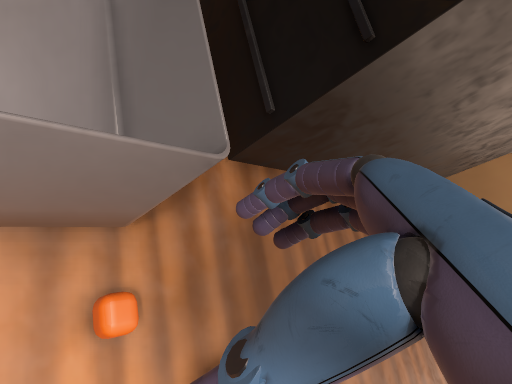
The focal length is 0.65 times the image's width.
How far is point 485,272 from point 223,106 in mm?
430

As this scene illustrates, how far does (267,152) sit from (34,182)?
11.83 inches

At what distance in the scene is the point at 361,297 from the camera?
0.08 metres

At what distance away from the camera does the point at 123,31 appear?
365 millimetres

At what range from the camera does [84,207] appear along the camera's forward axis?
0.24 meters

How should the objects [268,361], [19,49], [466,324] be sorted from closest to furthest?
[466,324] → [268,361] → [19,49]

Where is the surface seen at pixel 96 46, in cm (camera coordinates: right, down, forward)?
(-17.3, -15.7, 36.7)

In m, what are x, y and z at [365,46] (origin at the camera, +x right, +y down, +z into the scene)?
(0.104, -0.138, 0.320)

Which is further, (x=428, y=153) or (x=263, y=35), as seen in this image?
(x=428, y=153)

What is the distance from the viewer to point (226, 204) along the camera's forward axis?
16.46 inches

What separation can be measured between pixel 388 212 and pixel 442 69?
0.33 m

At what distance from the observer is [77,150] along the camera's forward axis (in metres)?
0.17

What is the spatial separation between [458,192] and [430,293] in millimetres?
33

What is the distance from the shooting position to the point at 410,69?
340 mm

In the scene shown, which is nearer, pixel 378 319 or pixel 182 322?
pixel 378 319

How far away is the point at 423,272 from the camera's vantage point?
0.08 m

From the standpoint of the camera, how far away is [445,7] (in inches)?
10.74

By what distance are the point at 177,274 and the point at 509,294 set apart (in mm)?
307

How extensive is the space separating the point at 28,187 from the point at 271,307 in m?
0.17

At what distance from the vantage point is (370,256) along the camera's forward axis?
0.275ft

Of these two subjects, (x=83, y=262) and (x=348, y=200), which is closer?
(x=348, y=200)

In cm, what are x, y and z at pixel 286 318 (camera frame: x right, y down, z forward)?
(0.8, 3.4, 9.1)

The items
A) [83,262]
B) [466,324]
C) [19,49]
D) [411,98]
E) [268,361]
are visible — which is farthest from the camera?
[411,98]
